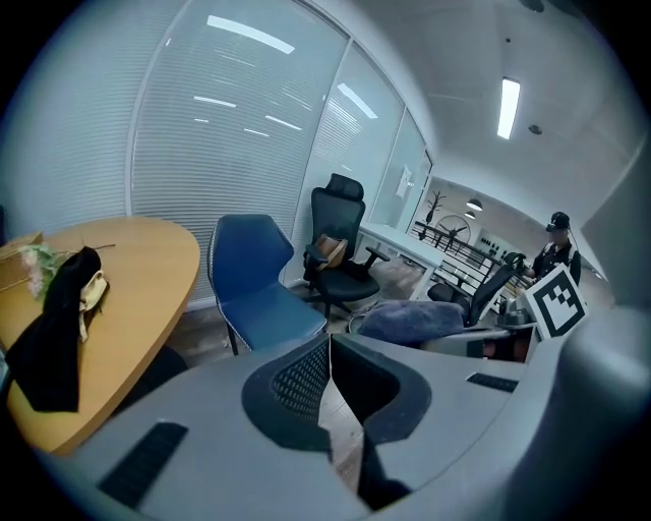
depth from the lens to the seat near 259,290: 77.0 centimetres
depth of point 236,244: 58.7 centimetres
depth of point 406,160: 185.2 centimetres
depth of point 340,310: 140.6 centimetres
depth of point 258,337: 53.8 centimetres
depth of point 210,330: 83.8 centimetres
